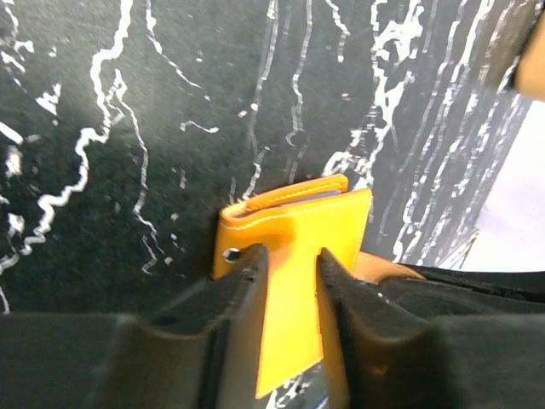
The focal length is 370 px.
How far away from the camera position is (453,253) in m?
0.594

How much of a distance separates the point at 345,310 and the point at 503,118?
46.1 cm

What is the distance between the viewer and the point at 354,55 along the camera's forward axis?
0.501 ft

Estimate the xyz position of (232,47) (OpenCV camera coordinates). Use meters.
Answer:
(-0.012, -0.046, 0.108)

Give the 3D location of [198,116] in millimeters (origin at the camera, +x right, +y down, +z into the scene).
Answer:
(-21, -26, 110)

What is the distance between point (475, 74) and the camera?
0.279 metres

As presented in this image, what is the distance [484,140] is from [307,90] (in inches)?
13.82

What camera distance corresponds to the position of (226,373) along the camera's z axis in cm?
6.8

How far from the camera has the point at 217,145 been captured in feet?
0.393

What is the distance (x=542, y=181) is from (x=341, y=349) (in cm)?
67.2

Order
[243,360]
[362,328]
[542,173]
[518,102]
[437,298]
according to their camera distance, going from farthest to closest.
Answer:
[542,173], [518,102], [437,298], [243,360], [362,328]

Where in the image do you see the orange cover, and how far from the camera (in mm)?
(297,230), 150 mm

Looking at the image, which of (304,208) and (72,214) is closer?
(72,214)

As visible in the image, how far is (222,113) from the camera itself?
0.381 ft

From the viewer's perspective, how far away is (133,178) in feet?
0.338

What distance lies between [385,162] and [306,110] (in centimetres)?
9.7

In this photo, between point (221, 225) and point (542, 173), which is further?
point (542, 173)

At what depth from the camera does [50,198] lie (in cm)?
9.0
